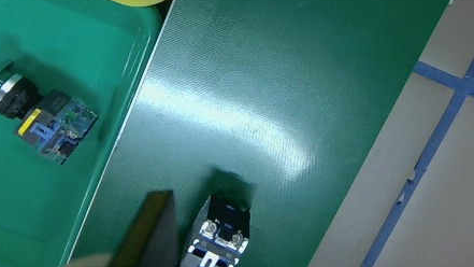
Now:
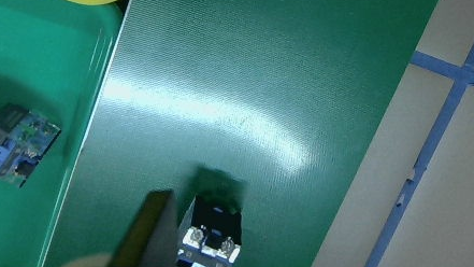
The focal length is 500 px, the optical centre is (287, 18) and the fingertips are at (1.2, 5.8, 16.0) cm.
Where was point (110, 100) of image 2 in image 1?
[142, 106]
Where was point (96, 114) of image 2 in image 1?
[130, 117]
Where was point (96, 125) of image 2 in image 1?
[129, 126]
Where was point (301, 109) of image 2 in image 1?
[307, 123]
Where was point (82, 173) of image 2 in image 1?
[113, 169]
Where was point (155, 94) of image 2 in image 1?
[181, 103]
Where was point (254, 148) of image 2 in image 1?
[265, 155]
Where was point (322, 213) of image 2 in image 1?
[322, 215]
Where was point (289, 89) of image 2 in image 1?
[298, 105]
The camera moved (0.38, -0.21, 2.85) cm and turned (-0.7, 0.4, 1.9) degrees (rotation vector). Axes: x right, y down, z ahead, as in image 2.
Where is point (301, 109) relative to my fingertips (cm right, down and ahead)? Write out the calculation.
Match in image 1: (307, 123)
Lens distortion: small
Without the rotation = (307, 123) rotated by (0.7, -0.4, -1.9) degrees = (307, 116)
Parallax in y = 116 - 109 = 7 px, too small to triangulate
Depth by eye: about 27.5 cm
Right of the camera = (x - centre x) * depth / focal length = (301 - 287) * 27.5 / 500 = 0.8 cm
Down from the camera = (y - centre y) * depth / focal length = (109 - 18) * 27.5 / 500 = 5.0 cm
From the fingertips = (right, down, depth) - fingertips = (0.8, 5.0, 27.5) - (1.2, 5.8, 16.0) = (-0.4, -0.8, 11.5) cm
Between the fingers? no
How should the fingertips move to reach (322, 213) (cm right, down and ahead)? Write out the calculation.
Match in image 1: (322, 215)
Lens distortion: small
Without the rotation = (322, 215) rotated by (0.7, -0.4, -1.9) degrees = (325, 207)
Parallax in y = 207 - 213 = -6 px, too small to triangulate
Depth by eye: about 29.1 cm
Right of the camera = (x - centre x) * depth / focal length = (322 - 287) * 29.1 / 500 = 2.0 cm
Down from the camera = (y - centre y) * depth / focal length = (213 - 18) * 29.1 / 500 = 11.3 cm
From the fingertips = (right, down, depth) - fingertips = (2.0, 11.3, 29.1) - (1.2, 5.8, 16.0) = (0.8, 5.5, 13.1) cm
Between the fingers? no
